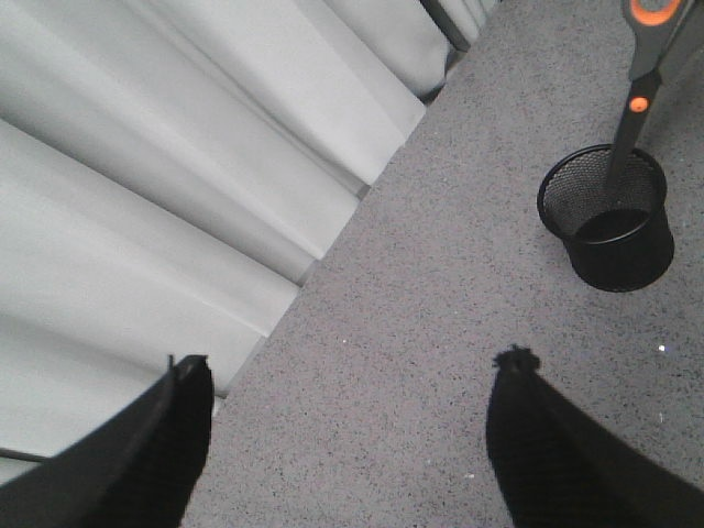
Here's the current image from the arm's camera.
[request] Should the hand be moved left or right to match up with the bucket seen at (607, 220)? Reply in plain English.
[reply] For alignment with the bucket seen at (607, 220), the direction of travel is right.
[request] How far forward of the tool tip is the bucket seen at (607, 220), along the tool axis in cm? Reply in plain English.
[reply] Along where the gripper points, the separation between its tips and the bucket seen at (607, 220) is 37.0 centimetres.
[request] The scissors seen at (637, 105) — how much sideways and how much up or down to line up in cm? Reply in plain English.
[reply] Lining up the fingers on the scissors seen at (637, 105) means moving them 18.3 centimetres to the right and 3.2 centimetres up.
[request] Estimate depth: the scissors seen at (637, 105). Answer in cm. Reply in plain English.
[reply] Along the camera's viewing axis, the scissors seen at (637, 105) are 34.4 centimetres out.
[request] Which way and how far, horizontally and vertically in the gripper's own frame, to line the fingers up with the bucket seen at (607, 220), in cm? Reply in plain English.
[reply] The alignment correction needed for the bucket seen at (607, 220) in the gripper's frame is 23.6 centimetres to the right and 8.3 centimetres down.
